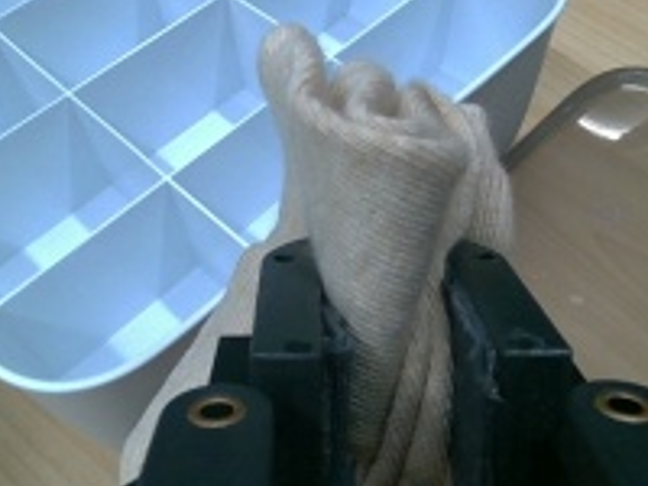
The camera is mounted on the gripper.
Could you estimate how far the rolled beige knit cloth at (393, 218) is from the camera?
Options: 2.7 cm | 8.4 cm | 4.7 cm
8.4 cm
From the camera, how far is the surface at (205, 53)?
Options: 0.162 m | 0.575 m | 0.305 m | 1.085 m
0.305 m
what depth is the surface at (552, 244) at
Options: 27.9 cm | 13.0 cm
27.9 cm
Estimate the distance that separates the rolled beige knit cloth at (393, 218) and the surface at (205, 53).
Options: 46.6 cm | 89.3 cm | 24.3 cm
24.3 cm
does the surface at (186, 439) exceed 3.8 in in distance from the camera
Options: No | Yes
No
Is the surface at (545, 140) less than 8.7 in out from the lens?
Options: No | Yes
No
